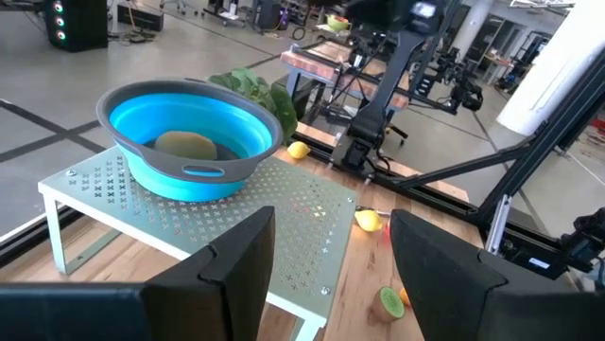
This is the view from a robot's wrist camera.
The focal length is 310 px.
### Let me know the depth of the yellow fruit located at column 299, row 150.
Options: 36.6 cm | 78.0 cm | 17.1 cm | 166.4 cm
78.0 cm

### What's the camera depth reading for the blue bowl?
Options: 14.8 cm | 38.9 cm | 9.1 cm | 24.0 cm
38.9 cm

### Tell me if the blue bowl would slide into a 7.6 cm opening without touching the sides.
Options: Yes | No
No

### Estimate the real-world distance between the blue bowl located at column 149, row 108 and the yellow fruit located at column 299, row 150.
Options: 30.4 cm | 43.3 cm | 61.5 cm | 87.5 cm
43.3 cm

